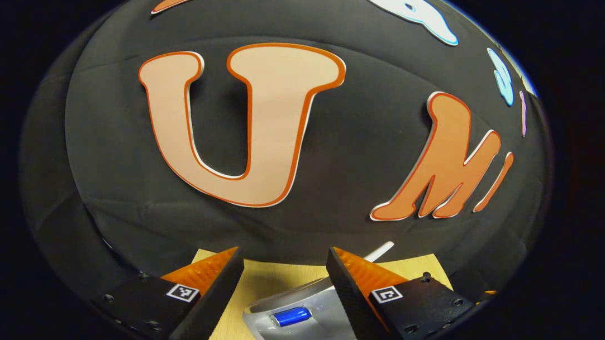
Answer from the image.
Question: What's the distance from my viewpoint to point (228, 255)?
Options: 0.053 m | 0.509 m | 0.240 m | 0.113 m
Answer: 0.113 m

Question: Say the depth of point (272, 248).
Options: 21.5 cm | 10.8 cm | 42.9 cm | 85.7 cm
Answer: 42.9 cm

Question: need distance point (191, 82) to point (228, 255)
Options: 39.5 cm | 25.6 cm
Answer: 25.6 cm

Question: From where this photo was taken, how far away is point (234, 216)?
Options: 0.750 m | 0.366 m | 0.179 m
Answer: 0.366 m

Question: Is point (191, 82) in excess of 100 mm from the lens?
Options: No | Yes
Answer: Yes

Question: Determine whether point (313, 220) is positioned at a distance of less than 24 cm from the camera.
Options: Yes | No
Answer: No

